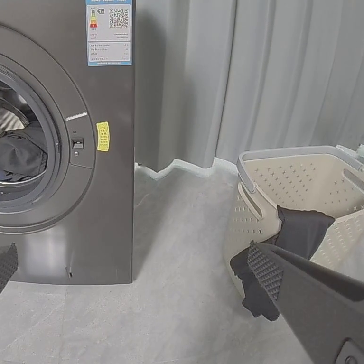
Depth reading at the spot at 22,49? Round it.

approx. 28 cm

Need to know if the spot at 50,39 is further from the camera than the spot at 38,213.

no

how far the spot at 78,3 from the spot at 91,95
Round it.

approx. 14 cm

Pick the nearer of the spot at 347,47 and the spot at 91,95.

the spot at 91,95

